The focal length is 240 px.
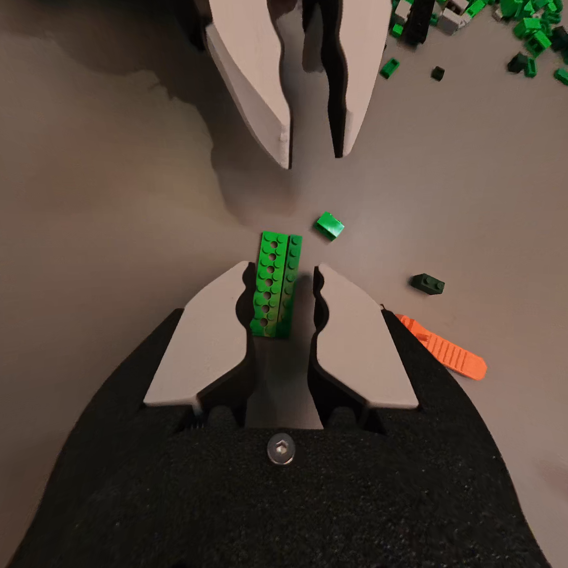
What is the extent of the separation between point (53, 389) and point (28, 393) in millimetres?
11

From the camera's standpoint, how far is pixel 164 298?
138 millimetres

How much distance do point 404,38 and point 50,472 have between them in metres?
0.37

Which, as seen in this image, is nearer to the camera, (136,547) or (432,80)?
(136,547)

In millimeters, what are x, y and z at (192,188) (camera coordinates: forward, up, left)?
(149, 60, 57)

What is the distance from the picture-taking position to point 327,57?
0.10 metres

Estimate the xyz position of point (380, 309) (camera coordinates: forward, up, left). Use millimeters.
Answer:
(93, -10, -38)

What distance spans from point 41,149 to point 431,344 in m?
0.26

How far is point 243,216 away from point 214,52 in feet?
0.25

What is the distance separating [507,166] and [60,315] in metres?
0.32

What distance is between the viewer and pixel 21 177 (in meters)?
0.14

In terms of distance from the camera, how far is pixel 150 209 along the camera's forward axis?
0.14 meters

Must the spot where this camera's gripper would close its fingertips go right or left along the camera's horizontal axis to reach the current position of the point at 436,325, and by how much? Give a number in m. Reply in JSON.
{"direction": "right", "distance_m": 0.104}

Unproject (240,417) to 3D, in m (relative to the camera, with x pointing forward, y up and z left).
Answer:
(0.134, -0.075, 0.025)

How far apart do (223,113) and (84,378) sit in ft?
0.59

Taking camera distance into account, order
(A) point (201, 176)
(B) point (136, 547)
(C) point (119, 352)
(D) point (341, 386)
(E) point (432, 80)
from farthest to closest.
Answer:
(E) point (432, 80) > (A) point (201, 176) > (C) point (119, 352) > (D) point (341, 386) > (B) point (136, 547)

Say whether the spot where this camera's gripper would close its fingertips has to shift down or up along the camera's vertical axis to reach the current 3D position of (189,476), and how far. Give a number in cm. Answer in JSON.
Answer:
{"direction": "down", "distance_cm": 4.6}

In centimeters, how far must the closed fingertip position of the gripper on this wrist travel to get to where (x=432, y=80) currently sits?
20.0

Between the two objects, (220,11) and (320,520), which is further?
(220,11)

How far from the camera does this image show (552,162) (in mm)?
197

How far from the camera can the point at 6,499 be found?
0.11 m

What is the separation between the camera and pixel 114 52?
15.3 centimetres

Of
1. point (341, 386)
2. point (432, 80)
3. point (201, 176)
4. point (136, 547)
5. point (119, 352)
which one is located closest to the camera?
point (136, 547)

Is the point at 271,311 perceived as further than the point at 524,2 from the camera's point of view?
No

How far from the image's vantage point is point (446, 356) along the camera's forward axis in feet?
0.50

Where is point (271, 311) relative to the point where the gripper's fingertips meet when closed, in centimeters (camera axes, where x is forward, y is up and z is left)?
(0.1, -2.6, 0.8)

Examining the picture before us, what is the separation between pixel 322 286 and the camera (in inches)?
4.15
